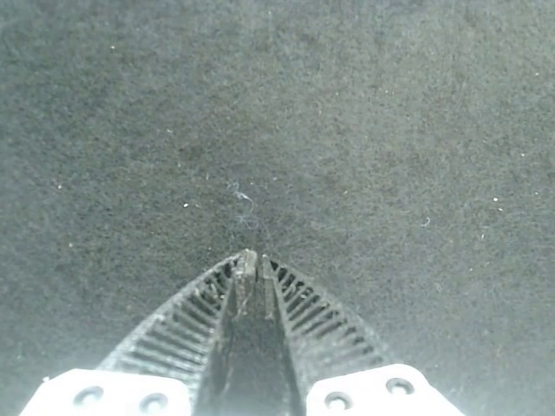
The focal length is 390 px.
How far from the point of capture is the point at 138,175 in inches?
5.53

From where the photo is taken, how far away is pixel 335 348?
0.288ft

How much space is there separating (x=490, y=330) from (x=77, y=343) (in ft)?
0.467

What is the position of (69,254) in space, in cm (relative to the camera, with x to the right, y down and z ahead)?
(-7.1, 1.8, 13.8)

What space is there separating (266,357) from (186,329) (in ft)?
0.139

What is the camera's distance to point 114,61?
0.143 meters

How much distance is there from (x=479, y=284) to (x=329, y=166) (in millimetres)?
66

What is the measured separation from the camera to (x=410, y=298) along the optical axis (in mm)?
138

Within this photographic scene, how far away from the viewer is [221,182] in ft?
0.463

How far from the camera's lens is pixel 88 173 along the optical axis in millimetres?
140

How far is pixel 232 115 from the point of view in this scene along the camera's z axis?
142 mm

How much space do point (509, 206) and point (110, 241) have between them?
14.1cm

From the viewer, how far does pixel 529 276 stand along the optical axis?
5.43 inches

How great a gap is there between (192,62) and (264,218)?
6.2 centimetres

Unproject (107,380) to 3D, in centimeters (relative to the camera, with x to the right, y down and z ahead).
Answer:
(-3.2, 3.4, 7.6)

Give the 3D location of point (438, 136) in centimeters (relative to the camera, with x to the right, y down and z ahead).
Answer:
(5.9, -2.4, 14.2)

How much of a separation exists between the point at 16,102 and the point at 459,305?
0.565ft

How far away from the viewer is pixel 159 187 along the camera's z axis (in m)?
0.140
